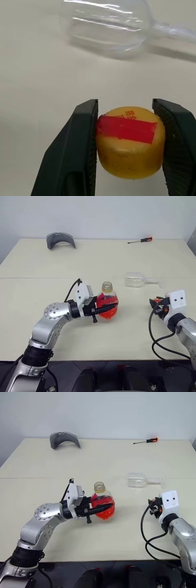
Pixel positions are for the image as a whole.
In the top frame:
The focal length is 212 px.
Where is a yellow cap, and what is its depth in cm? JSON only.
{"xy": [129, 141], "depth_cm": 7.4}
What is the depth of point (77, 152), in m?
0.062
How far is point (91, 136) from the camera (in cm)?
6.9
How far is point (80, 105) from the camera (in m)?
0.088
